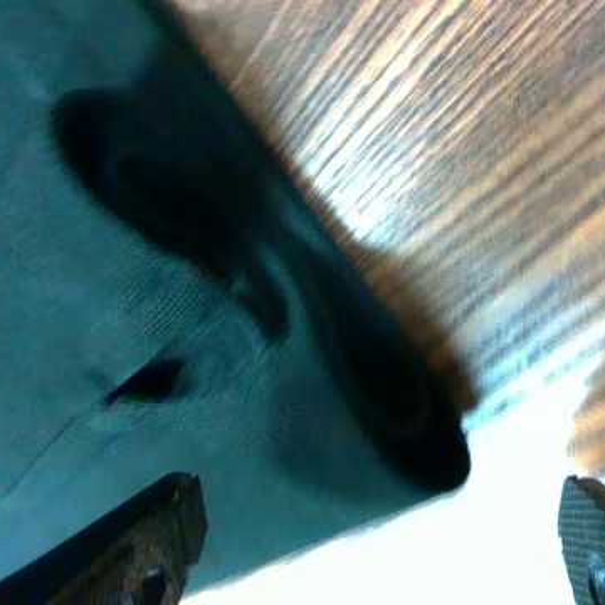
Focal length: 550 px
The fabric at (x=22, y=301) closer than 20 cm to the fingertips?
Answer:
Yes
